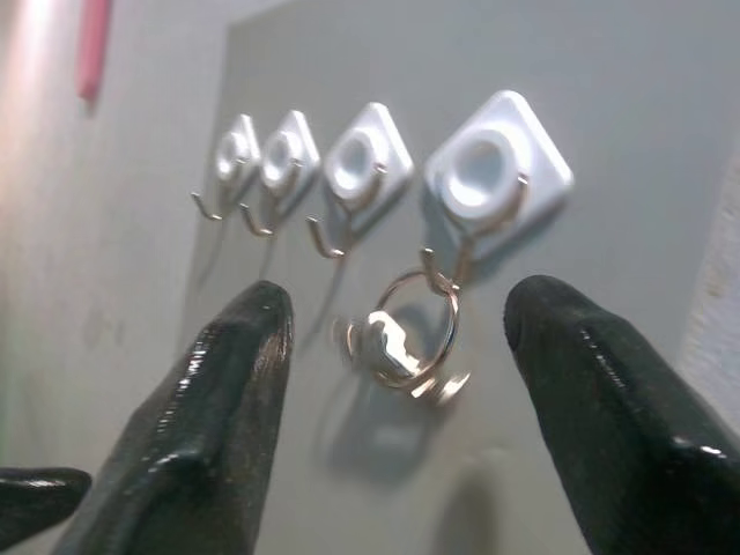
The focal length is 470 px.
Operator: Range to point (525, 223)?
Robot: 13.7 cm
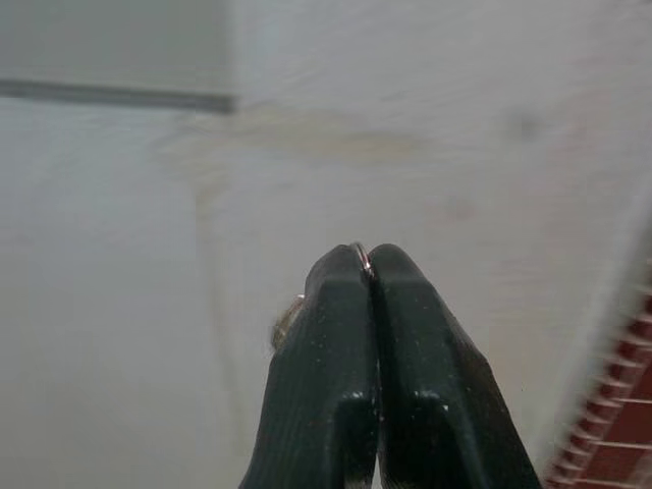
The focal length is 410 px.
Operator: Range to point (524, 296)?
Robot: 27.3 cm
